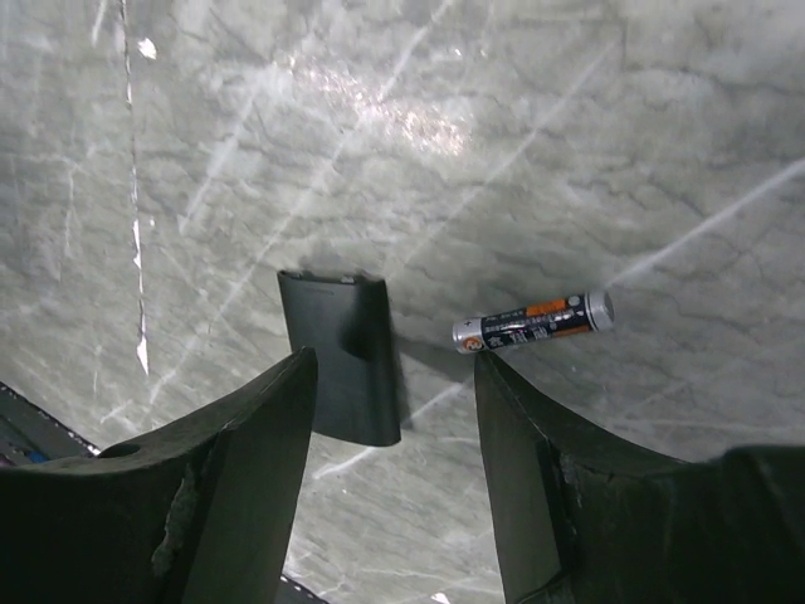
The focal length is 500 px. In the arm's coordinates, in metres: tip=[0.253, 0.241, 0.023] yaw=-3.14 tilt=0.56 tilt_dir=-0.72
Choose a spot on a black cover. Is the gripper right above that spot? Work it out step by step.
Black cover: at (336, 315)
Where the gripper would land: (410, 341)
Offset right in the picture ≈ -0.023 m
Offset up in the picture ≈ 0.007 m
Picture right, in the arm's axes = (cos(yaw), sin(yaw)) = (cos(-3.14), sin(-3.14)) = (-1.000, -0.002)
Picture up, in the arm's axes = (-sin(yaw), cos(yaw)) = (0.002, -1.000)
Move = offset right × picture right + offset up × picture up = -0.023 × (-1.000, -0.002) + 0.007 × (0.002, -1.000) = (0.023, -0.007) m
Goal = tip + move = (0.253, 0.241) + (0.023, -0.007) = (0.276, 0.234) m
Distance to move = √(0.023² + (-0.007)²) = 0.024 m
Lined up (within 0.02 m)? 0.024 ≥ 0.02, so no
